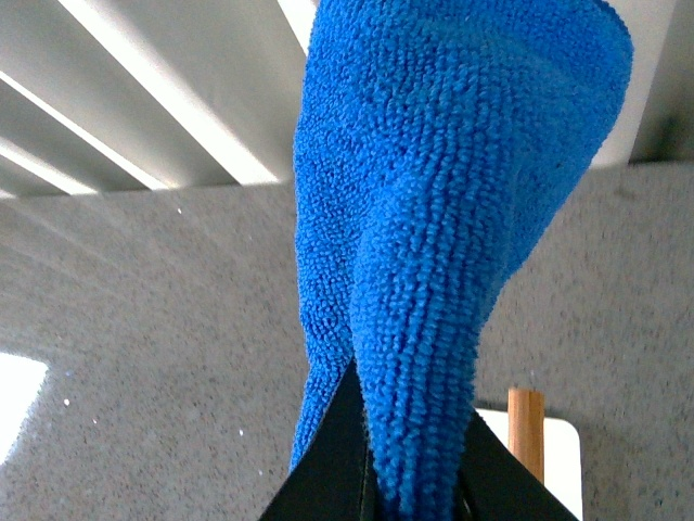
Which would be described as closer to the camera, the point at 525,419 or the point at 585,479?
the point at 525,419

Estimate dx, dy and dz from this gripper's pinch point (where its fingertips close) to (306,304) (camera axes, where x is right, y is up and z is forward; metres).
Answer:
(-0.019, 0.012, 0.011)

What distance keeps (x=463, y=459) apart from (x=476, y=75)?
6.4 cm

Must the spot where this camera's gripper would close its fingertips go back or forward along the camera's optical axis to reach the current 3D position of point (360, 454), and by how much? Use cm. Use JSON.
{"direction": "back", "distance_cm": 3.9}

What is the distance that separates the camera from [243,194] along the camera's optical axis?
479 mm

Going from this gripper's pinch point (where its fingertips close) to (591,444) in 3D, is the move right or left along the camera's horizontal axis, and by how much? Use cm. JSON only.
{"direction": "right", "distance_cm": 13.9}

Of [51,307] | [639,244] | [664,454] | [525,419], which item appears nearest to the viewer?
[525,419]

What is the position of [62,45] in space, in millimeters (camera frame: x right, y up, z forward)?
(-250, 195, 378)

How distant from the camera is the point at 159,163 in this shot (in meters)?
0.505

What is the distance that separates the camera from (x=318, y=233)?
109 millimetres

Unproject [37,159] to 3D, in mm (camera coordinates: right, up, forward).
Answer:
(-399, 139, 553)

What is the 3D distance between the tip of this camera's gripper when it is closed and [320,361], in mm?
16

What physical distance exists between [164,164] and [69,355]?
23.8 cm

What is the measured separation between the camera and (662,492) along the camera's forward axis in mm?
237

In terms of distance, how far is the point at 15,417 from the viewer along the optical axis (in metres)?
0.455

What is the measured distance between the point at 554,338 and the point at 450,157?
266mm

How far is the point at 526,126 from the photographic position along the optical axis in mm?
77

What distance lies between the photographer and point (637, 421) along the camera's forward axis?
0.255m

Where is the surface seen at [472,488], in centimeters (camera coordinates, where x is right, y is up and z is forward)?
(1.8, -3.1, 6.0)

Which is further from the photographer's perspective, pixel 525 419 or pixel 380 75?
pixel 525 419

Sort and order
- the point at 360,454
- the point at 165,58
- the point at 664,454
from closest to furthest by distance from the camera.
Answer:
the point at 360,454 < the point at 664,454 < the point at 165,58

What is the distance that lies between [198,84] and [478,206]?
13.94 inches

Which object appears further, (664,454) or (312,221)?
(664,454)

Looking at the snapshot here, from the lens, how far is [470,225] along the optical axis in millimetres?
66

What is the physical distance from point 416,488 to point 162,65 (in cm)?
36.8

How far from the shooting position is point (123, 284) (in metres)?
0.490

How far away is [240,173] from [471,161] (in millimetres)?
433
